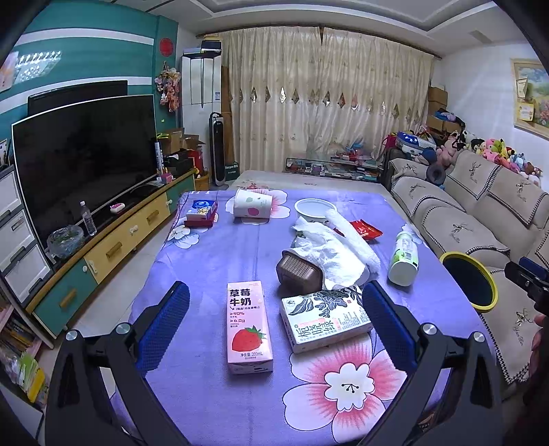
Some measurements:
Query: So how far away from us is the point at 230,284 in this picture, in metres? A rough figure will do. Leave out the unit.
Result: 0.29
Query: I'd like the distance from the camera to the point at 125,237. Answer in metres. A rough figure will do. Leave out the unit.
Result: 1.33
Query: hey which is further back, the point at 121,91 or the pink strawberry milk carton
Result: point at 121,91
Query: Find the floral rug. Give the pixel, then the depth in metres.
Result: Not in this picture.
